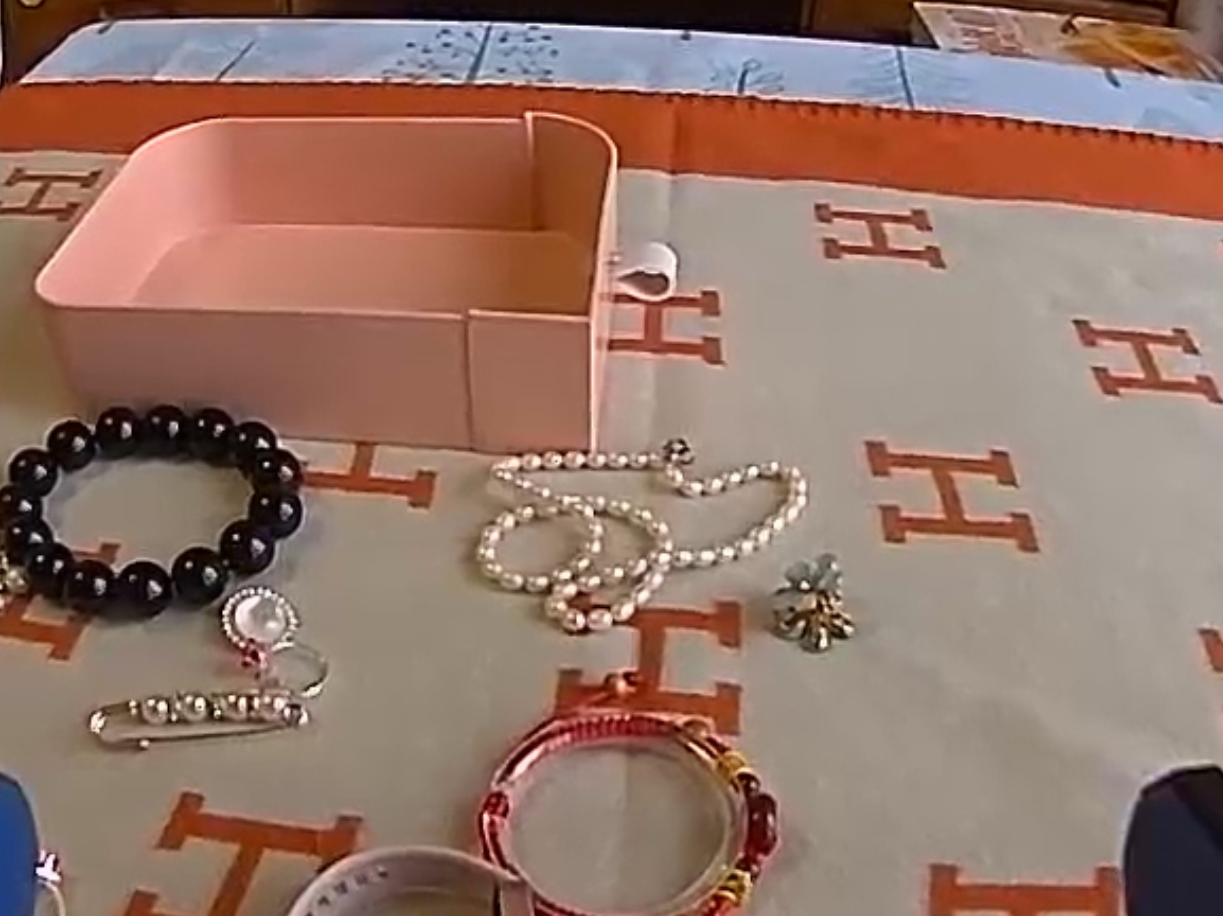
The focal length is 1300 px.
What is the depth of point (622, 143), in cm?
54.7
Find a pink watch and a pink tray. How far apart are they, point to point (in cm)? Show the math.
Pink watch: at (382, 874), depth ≈ 26.4 cm
Pink tray: at (465, 232), depth ≈ 48.7 cm
Gap across the image ≈ 16.5 cm
Depth gap = 48.7 - 26.4 = 22.3 cm
Distance = sqrt(gap across the image^2 + depth gap^2) = sqrt(16.5^2 + 22.3^2) = 27.7 cm
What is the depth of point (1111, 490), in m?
0.37
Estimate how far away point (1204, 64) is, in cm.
91.3
